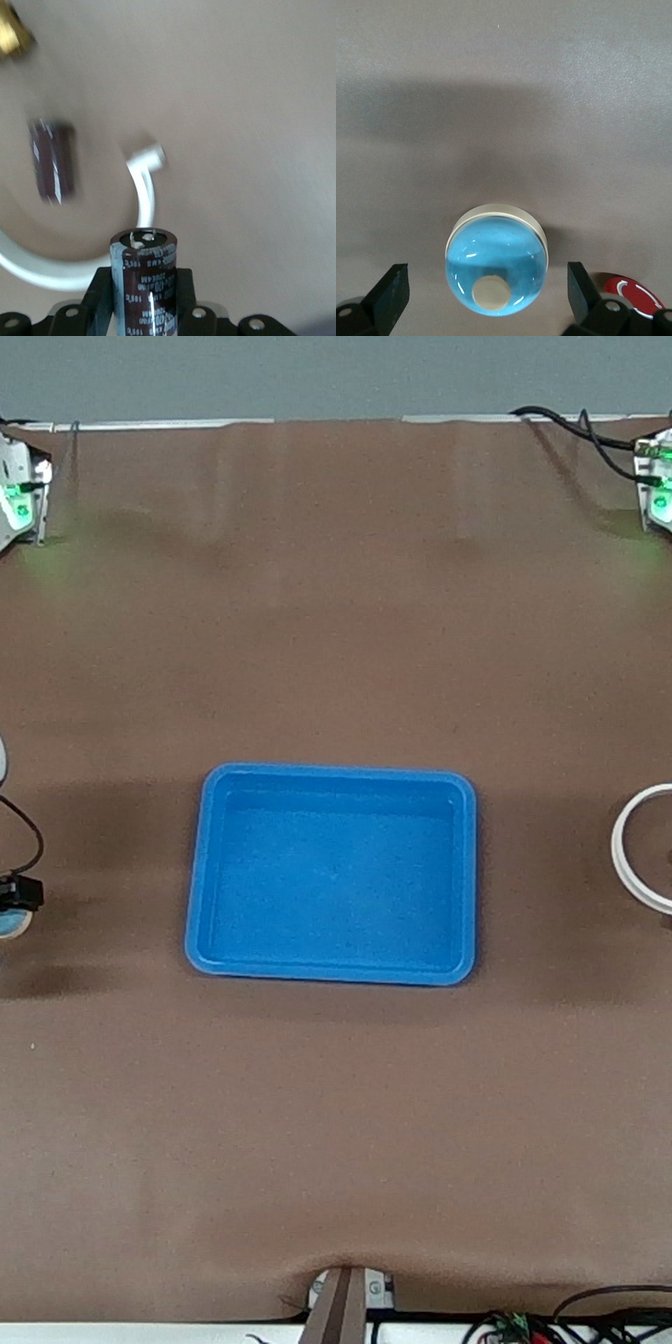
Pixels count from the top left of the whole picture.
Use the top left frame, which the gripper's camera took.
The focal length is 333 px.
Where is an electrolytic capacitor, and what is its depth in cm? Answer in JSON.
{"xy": [142, 286], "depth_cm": 14.0}
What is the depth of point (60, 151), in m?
0.263
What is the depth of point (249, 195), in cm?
28.3
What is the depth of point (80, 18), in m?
0.246
